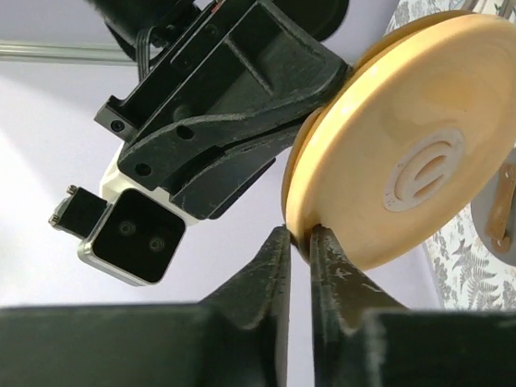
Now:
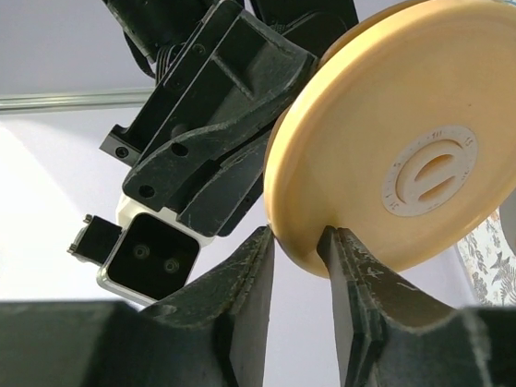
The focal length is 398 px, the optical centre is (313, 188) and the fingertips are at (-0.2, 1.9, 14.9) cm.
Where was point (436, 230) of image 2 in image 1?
[419, 223]
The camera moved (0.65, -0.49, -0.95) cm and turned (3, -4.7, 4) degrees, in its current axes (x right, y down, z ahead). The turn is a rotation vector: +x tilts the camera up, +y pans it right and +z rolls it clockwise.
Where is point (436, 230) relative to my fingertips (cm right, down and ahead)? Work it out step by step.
Same point in image 1: (419, 223)
Lens distortion: small
With the camera's turn undone = (419, 223) rotated by (-3, 4.7, -4) degrees = (459, 236)
Disparity in x = 459 - 436 = 23 px
Pixels from centre = 459 - 313 = 146 px
Depth = (focal length · move right - pixels from centre · move ahead) / disparity = (398 · 0.65 - 146 · (-0.95)) / 23 = (258.7 - (-138.7)) / 23 = 397.4 / 23 = 17.3 cm
Right of the camera = (x - centre x) · depth / focal length = (436 - 313) · 17.3 / 398 = 5.3 cm
Down from the camera = (y - centre y) · depth / focal length = (230 - 188) · 17.3 / 398 = 1.8 cm
From the fingertips = (right, down, depth) - fingertips = (5.3, 1.8, 17.3) - (-0.2, 1.9, 14.9) = (5.5, -0.1, 2.4) cm
Would the fingertips close on that exact spot? no
